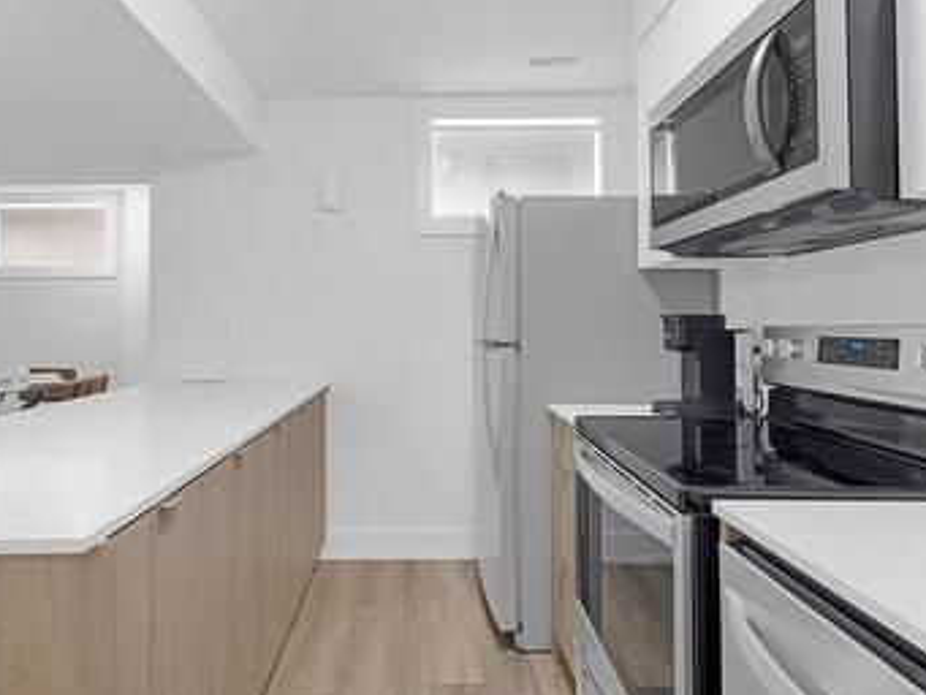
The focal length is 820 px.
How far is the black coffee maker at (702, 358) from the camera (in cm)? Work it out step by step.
Opposite edges: (697, 313), (697, 415)
Real size ≈ 29.3 cm
Size in the image = 415 − 313 = 102 px
Depth = focal length × real size ÷ size in the image = 820 × 29.3 ÷ 102 = 235.5 cm
